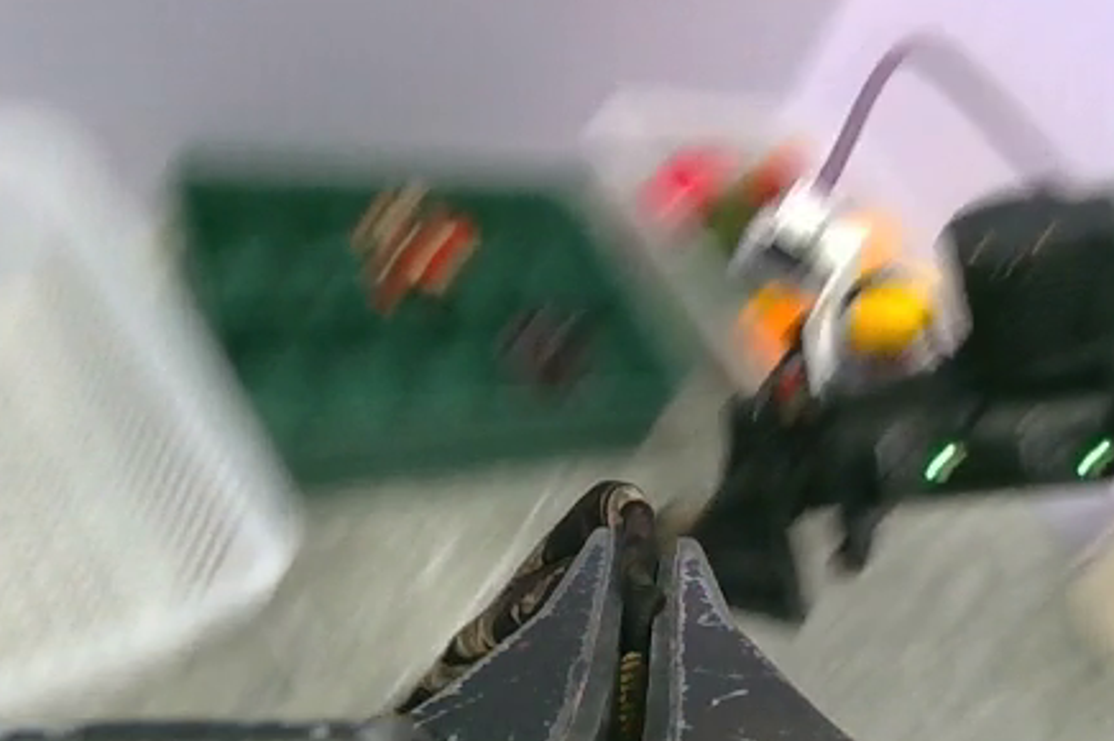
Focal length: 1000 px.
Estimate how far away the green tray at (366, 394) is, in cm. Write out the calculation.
Physical span ≈ 29.3 cm
Edge pixels: (210, 325), (655, 325)
Span in pixels = 655 - 210 = 445 px
Depth = focal length × physical span / span in pixels = 1000 × 29.3 / 445 = 65.8 cm
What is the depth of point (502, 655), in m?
0.10
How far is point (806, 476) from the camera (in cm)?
41.3
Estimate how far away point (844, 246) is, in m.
0.40
